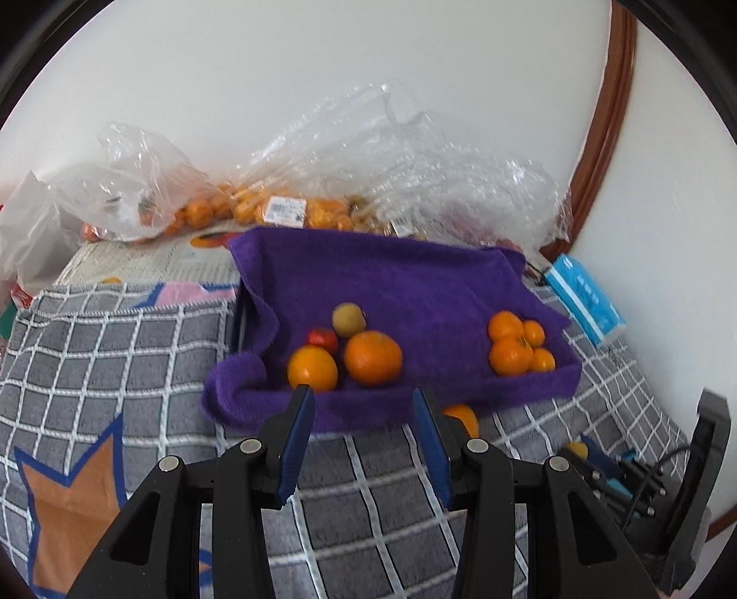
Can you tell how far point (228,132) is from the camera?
31.7cm
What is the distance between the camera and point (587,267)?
52.2cm
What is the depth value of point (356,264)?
31.1cm
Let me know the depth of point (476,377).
23.2cm
